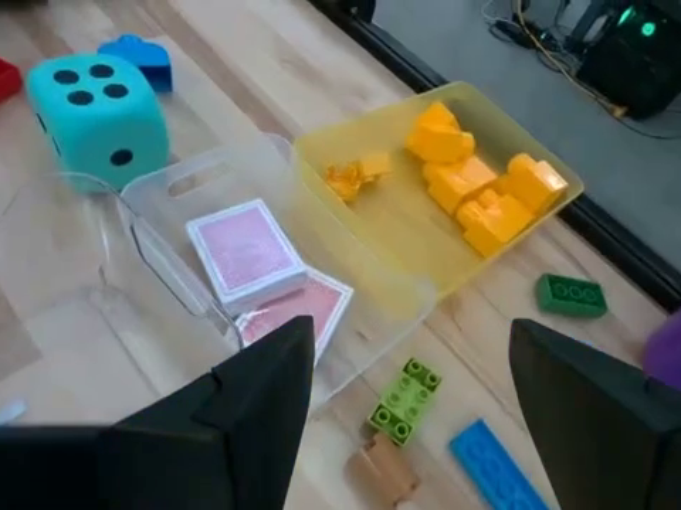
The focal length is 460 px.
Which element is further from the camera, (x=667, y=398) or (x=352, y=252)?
(x=352, y=252)

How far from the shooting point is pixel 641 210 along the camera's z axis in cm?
203.9

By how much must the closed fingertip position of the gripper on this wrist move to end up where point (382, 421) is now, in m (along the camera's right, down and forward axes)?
(0.012, 0.099, 0.216)

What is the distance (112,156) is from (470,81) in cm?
227.7

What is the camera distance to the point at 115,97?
37.2 centimetres

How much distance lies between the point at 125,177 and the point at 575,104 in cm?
264.0

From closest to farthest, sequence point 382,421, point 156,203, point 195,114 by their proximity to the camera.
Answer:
point 382,421, point 156,203, point 195,114

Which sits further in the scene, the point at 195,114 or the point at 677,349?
the point at 195,114

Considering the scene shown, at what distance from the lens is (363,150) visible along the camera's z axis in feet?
1.547

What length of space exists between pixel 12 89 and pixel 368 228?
1.152 feet

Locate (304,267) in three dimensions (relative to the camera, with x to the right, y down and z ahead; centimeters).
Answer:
(-2.6, 0.9, 35.1)

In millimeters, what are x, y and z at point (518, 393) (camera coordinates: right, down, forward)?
(39, 30, 98)

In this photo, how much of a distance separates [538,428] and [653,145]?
9.568ft

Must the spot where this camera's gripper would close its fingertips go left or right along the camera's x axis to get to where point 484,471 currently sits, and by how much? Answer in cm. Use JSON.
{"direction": "right", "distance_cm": 8.8}

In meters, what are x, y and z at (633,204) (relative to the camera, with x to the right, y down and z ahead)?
(1.360, -0.234, 2.043)

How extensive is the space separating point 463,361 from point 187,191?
0.940 feet

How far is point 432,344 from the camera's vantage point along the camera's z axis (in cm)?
39.2

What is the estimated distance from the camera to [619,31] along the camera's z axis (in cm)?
240.1

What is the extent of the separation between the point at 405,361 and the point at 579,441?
1.008ft

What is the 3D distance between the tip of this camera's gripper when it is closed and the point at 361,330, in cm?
28.0

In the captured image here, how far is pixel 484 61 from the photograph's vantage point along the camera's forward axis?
2.477 metres

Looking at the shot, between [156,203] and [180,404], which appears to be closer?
[180,404]

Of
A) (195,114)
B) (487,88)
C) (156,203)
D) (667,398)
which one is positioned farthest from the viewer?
(487,88)

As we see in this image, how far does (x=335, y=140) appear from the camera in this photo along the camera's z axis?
1.441ft

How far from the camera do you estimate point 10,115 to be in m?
0.432

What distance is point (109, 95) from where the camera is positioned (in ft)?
1.208

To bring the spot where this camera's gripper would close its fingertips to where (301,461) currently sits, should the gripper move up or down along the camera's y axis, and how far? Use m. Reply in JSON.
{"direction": "down", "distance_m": 0.122}
